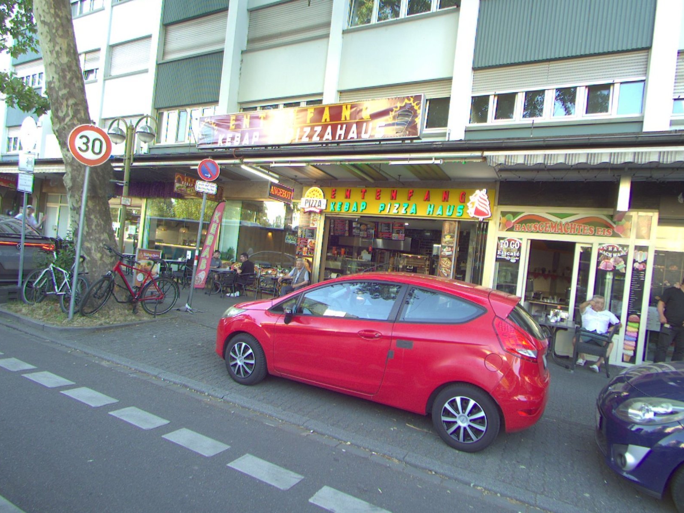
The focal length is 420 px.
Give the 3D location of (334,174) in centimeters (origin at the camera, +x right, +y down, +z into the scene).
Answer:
(-18, -196, 1048)

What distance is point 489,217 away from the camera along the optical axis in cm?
922

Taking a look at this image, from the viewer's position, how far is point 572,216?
8474mm

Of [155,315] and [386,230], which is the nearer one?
[155,315]

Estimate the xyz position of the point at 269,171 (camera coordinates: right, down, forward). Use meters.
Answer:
(-1.84, -2.08, 10.76)

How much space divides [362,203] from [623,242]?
5.54m

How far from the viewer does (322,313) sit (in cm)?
499

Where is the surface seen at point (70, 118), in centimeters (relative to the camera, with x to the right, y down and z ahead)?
(-425, -208, 654)

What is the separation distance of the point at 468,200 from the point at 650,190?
326 cm

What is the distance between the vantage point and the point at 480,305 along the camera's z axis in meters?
3.95

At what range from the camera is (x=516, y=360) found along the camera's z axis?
3668mm

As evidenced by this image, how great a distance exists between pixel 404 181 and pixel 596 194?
3.97 m

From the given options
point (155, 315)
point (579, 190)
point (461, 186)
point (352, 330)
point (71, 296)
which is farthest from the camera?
point (461, 186)

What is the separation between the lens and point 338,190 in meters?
11.1

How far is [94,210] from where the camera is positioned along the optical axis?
22.3 feet

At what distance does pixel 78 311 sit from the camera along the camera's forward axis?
6590 millimetres

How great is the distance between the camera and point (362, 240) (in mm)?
15271

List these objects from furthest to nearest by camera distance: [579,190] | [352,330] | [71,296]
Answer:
[579,190], [71,296], [352,330]

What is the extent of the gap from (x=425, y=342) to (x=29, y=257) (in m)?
8.34

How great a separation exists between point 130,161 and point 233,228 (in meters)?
3.84

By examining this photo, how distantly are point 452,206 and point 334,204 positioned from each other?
3062 mm

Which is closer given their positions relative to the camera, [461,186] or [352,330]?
[352,330]
